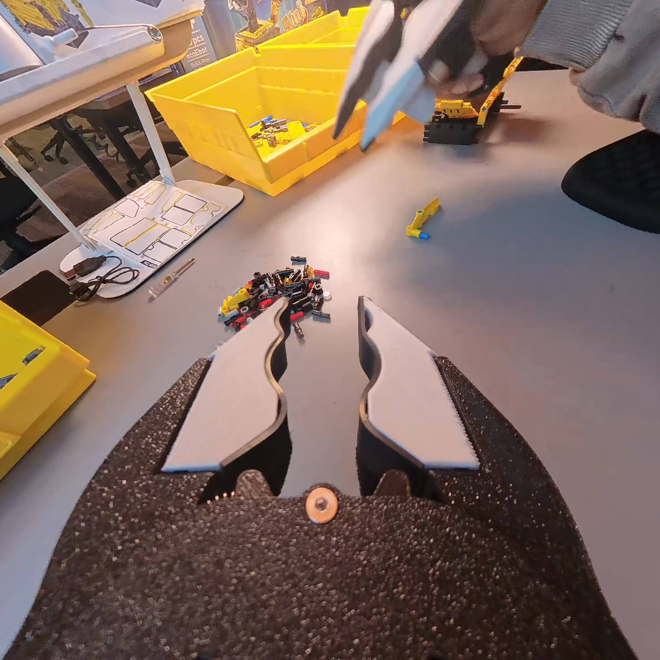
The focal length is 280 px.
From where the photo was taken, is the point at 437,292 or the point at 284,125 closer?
the point at 437,292

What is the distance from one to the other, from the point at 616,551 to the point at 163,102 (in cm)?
63.4

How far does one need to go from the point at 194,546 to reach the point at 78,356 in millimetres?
238

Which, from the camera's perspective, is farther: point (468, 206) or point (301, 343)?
point (468, 206)

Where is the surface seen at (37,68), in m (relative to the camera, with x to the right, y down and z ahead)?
(-0.227, -0.203, 0.215)

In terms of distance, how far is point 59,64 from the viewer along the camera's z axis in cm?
22.3

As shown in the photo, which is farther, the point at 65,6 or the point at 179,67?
the point at 179,67

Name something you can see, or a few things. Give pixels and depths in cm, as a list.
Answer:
- grey counter (464,321): 21.4 cm

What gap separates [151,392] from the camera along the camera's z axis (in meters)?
0.23

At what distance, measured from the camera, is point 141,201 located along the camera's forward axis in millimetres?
387

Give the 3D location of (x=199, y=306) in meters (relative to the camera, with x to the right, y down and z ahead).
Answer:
(-0.130, -0.024, 0.278)

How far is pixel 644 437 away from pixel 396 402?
175 millimetres

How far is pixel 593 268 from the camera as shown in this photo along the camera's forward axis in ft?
0.72

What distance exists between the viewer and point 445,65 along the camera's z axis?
21.2 cm

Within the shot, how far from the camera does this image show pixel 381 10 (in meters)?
0.23

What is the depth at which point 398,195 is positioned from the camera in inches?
12.94

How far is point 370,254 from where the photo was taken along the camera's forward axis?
10.95 inches

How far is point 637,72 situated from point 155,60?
43.7 centimetres
